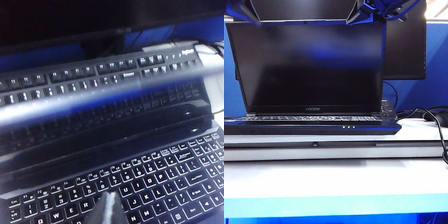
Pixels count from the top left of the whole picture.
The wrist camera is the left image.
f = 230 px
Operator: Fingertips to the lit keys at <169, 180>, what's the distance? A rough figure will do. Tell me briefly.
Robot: Roughly 10 inches.
